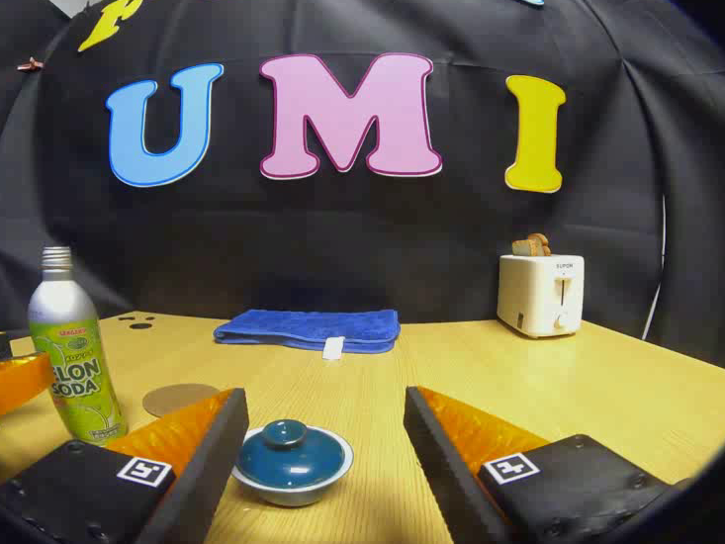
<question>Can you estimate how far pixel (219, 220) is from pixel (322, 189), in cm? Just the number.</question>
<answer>24.3</answer>
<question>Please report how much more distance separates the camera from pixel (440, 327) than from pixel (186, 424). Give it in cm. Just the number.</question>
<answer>58.7</answer>
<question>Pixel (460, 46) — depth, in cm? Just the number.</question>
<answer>51.8</answer>
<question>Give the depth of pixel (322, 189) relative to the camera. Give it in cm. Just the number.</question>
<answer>62.7</answer>
